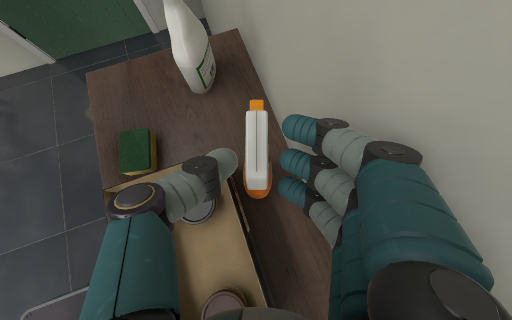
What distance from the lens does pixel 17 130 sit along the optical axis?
1.35 m

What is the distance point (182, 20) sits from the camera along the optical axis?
31.6cm

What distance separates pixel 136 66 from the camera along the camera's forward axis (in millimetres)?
490

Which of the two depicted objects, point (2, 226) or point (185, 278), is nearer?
point (185, 278)

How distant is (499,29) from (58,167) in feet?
6.18

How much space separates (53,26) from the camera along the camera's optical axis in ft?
4.25

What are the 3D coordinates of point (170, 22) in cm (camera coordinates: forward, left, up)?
(31.6, 14.4, 23.2)

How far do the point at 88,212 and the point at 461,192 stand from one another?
5.403 feet

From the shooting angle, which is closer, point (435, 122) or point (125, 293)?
point (125, 293)

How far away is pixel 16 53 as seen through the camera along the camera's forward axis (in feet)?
4.47

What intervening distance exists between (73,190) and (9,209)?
40.9 centimetres

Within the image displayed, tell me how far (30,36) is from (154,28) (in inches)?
31.62

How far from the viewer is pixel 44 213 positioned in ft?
3.95

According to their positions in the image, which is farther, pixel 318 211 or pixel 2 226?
pixel 2 226

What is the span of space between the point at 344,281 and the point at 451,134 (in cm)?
9.8

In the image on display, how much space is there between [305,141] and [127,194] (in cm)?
13.9

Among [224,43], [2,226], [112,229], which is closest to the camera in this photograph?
[112,229]

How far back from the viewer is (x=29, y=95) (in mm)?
1424

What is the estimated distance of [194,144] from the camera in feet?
1.42

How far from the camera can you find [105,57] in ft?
4.92

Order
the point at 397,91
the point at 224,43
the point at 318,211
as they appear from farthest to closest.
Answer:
1. the point at 224,43
2. the point at 318,211
3. the point at 397,91

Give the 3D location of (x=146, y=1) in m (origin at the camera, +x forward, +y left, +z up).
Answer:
(1.346, 0.786, 1.138)

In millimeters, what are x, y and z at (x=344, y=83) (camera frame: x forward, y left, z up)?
(173, -82, 71)
